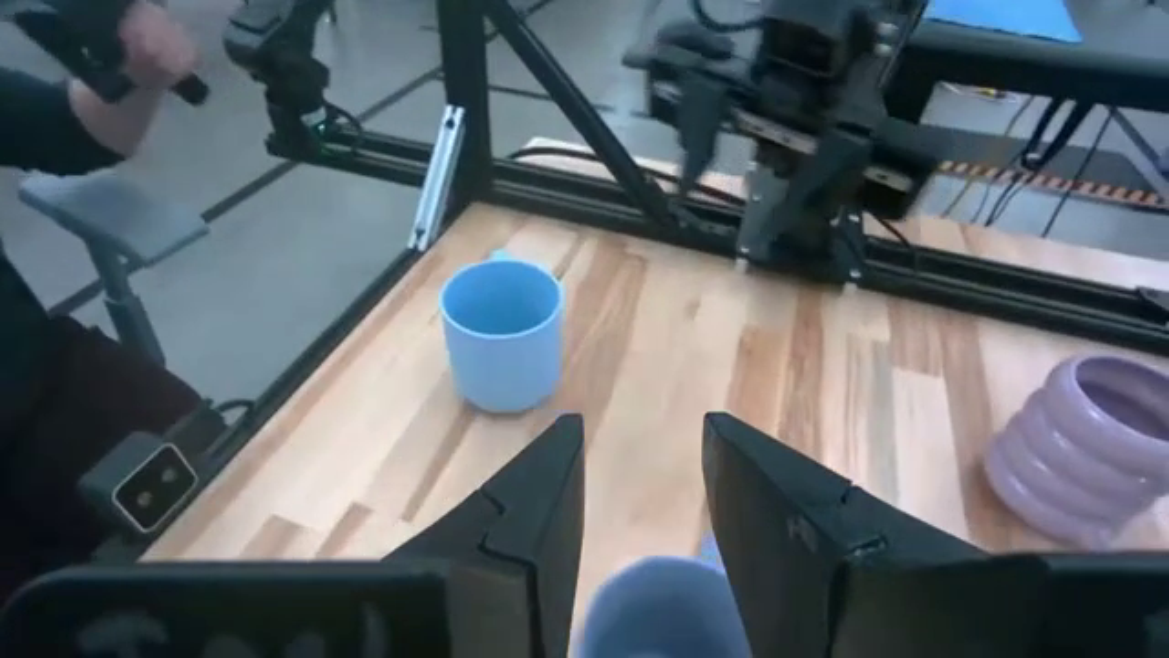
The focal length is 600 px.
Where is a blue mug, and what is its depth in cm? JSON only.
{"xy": [501, 293], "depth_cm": 45.5}
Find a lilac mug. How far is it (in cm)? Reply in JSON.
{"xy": [1078, 456], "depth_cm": 35.7}
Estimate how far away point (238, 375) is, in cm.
158.0
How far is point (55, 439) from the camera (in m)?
0.621
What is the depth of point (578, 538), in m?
0.090
